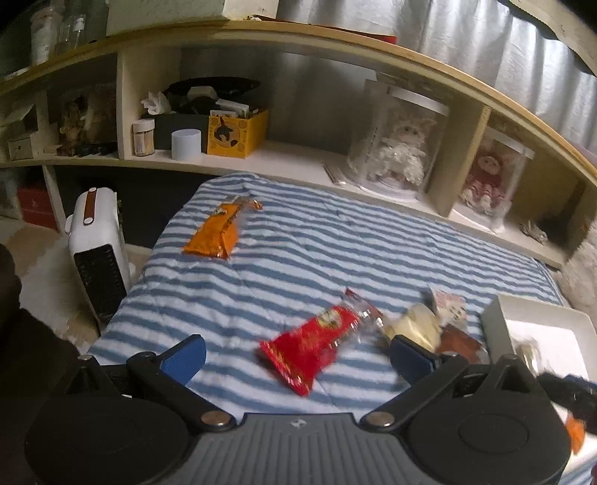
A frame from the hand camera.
From the viewpoint of this photo, point (x=393, y=379) is 255 millimetres away.
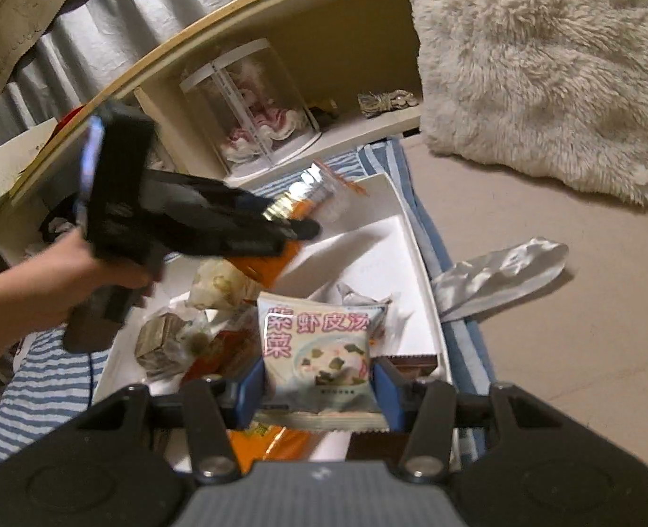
From the viewpoint of this photo, point (x=486, y=140) is 349 millimetres away.
